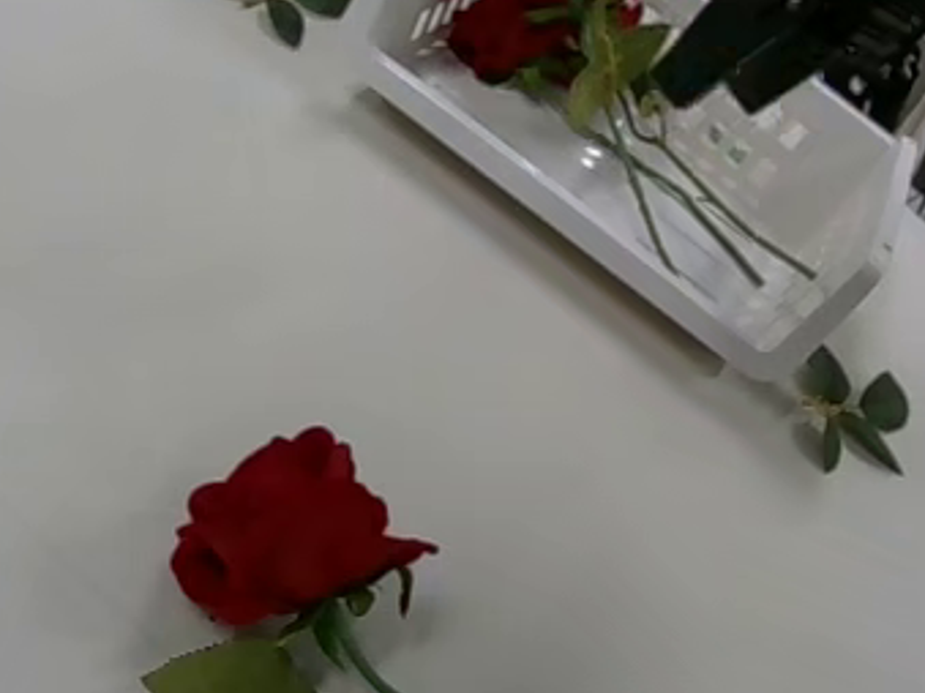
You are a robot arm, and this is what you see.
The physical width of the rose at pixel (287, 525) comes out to 7.6 centimetres.
